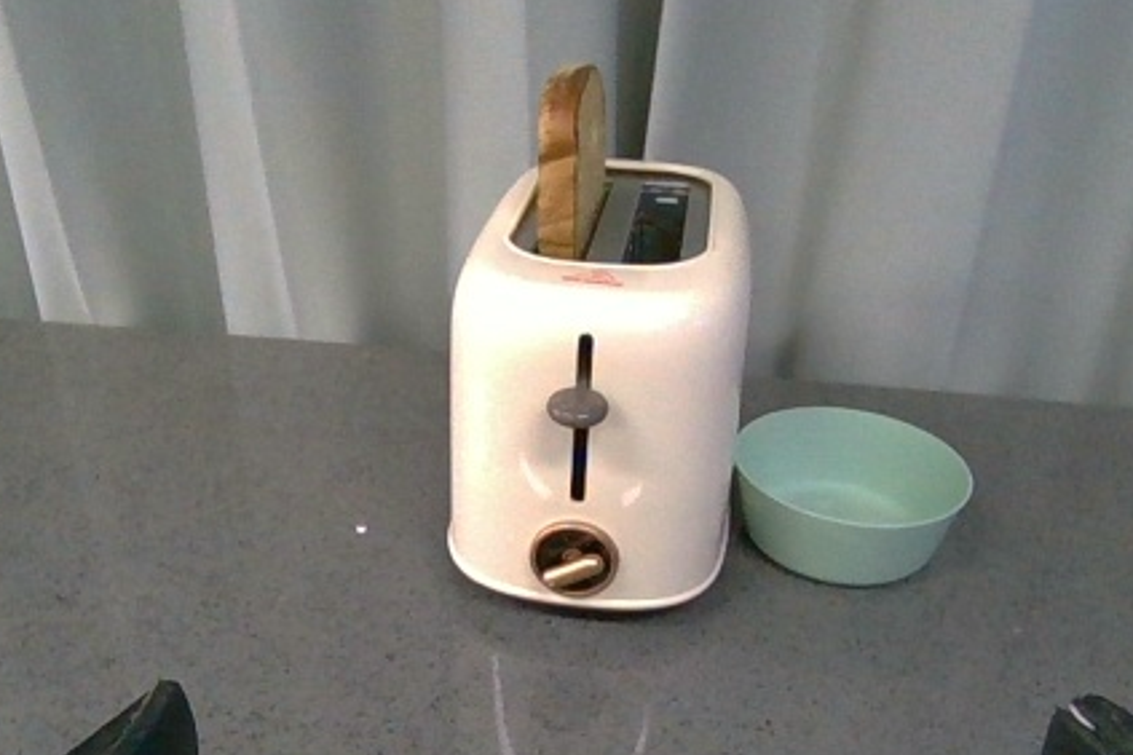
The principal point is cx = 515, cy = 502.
### Can you work out the 3D position of the cream toaster relative to the camera? Please use x right, y down, z forward and give the numbers in inches.
[1.3, -2.1, 16.8]

